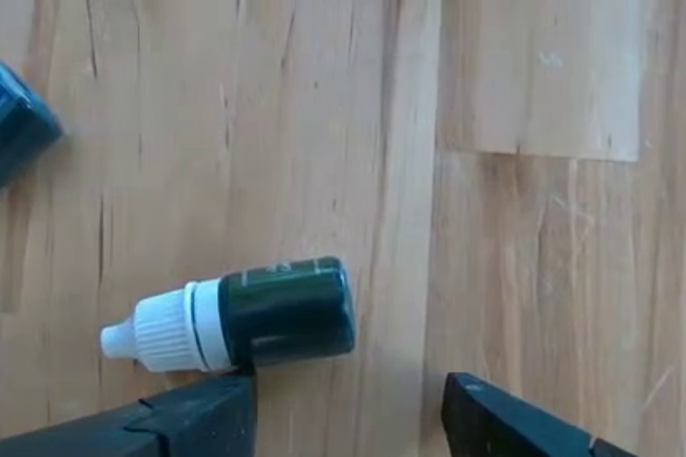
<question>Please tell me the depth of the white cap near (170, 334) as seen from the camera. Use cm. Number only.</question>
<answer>10.3</answer>
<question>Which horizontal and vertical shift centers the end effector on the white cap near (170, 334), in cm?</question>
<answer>left 3.7, up 1.3</answer>
